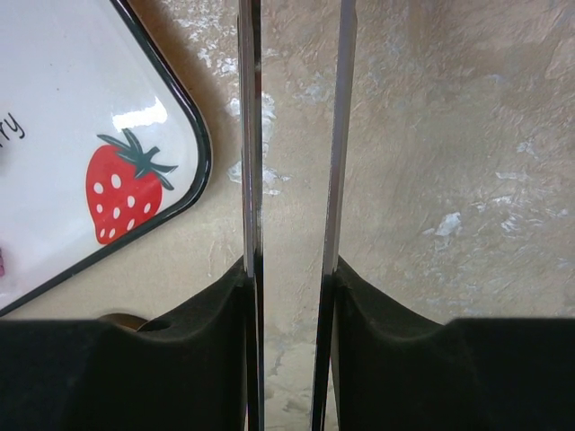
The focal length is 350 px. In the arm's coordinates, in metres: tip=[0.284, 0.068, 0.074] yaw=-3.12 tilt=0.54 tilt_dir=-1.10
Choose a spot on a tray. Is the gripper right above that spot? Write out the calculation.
Tray: at (106, 153)
Going straight down, the gripper lands at: (319, 205)
Gap right in the image ≈ -0.136 m
Gap up in the image ≈ 0.025 m
Image right, in the arm's axes = (cos(yaw), sin(yaw)) = (cos(-3.12), sin(-3.12)) = (-1.000, -0.022)
Image up, in the arm's axes = (-sin(yaw), cos(yaw)) = (0.022, -1.000)
Move = gap right × image right + gap up × image up = -0.136 × (-1.000, -0.022) + 0.025 × (0.022, -1.000) = (0.137, -0.022) m
Goal = tip + move = (0.284, 0.068) + (0.137, -0.022) = (0.421, 0.046) m
Distance to move = √(0.137² + (-0.022)²) = 0.139 m
Lined up (within 0.02 m)? 0.139 ≥ 0.02, so no
